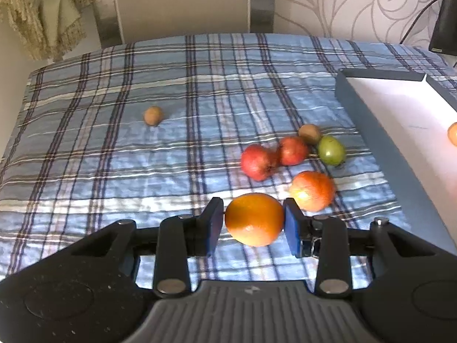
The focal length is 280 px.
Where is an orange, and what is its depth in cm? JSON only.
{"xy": [255, 217], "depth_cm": 12.9}
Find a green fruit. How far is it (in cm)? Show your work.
Position in the image: (332, 152)
Edges: (320, 140), (341, 162)
Size in the image = √((341 − 320)² + (162 − 140)²) = 30 px
Physical size ≈ 3.1 cm
Distance from the camera = focal length × physical size / size in the image = 280 × 3.1 / 30 = 28.9 cm
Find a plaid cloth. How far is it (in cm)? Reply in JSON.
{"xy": [83, 164], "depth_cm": 27.2}
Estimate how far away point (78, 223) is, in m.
0.22
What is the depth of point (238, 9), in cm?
53.4
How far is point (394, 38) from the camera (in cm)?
67.5
